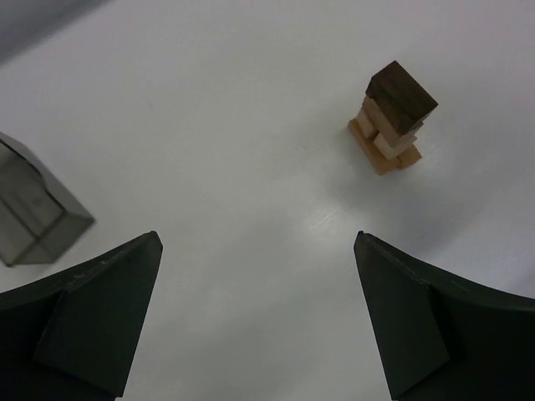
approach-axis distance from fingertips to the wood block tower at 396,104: 0.18 m.
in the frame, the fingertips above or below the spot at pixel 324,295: Above.
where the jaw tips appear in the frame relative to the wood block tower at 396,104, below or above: Below.
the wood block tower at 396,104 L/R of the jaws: Right.
